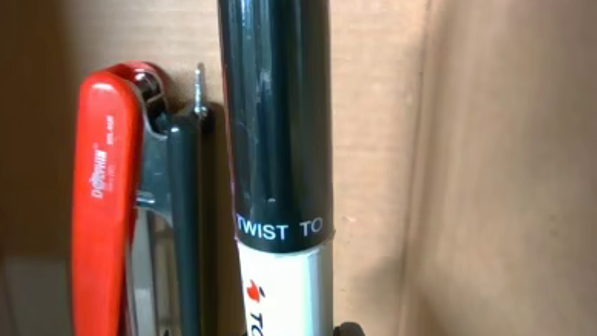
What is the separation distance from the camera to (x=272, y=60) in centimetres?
6.3

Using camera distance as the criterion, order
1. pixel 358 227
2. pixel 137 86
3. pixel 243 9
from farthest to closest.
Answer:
1. pixel 358 227
2. pixel 137 86
3. pixel 243 9

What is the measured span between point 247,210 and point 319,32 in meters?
0.03

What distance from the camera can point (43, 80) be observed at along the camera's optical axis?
0.443 feet

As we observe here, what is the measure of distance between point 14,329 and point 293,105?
0.491 feet

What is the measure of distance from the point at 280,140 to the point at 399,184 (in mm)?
75

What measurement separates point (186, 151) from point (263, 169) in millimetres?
57

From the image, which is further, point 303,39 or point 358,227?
point 358,227

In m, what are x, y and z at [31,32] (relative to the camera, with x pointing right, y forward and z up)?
(-0.070, 0.131, 0.035)

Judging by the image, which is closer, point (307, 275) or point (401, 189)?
point (307, 275)

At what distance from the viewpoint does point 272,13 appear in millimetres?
61

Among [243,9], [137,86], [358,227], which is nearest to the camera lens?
[243,9]

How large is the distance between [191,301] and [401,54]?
83 millimetres

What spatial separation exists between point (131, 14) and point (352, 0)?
55 mm

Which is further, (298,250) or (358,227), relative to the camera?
(358,227)

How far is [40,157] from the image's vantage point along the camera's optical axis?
14.3cm

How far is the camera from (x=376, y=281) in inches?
5.72

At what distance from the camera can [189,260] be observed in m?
0.13

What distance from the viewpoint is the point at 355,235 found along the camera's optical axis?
141 millimetres

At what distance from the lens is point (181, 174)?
0.399 feet

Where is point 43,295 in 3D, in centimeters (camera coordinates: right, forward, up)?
(-8.3, 15.9, -4.1)

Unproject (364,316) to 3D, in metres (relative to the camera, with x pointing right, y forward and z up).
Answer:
(0.020, 0.150, -0.045)

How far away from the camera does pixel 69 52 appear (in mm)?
131
